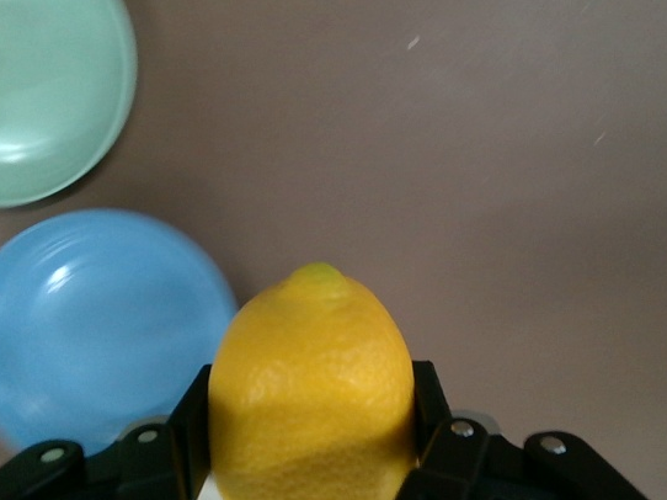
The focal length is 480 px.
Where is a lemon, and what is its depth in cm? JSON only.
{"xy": [311, 379], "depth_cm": 11.8}
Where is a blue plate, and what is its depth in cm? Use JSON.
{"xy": [97, 312], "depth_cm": 35.7}
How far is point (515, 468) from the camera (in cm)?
10.5
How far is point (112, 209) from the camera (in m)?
0.358
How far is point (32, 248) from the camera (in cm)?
33.7
